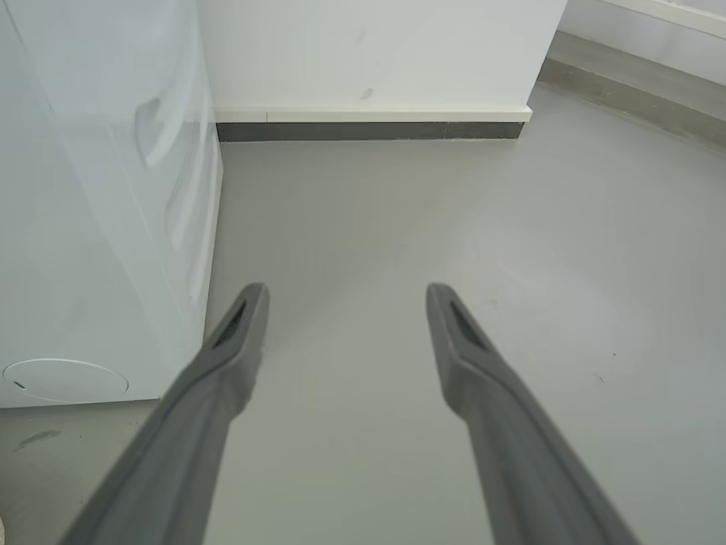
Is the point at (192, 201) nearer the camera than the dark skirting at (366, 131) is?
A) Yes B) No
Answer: A) Yes
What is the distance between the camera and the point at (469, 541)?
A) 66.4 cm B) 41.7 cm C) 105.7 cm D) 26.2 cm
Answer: B) 41.7 cm
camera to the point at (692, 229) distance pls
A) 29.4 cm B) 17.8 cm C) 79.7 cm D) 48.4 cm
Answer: C) 79.7 cm
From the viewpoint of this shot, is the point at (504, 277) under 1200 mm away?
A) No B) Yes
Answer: B) Yes
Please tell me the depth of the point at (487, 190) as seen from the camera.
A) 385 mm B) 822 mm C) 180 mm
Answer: B) 822 mm
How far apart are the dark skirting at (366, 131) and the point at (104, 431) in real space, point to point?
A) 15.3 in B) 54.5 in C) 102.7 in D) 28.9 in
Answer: D) 28.9 in
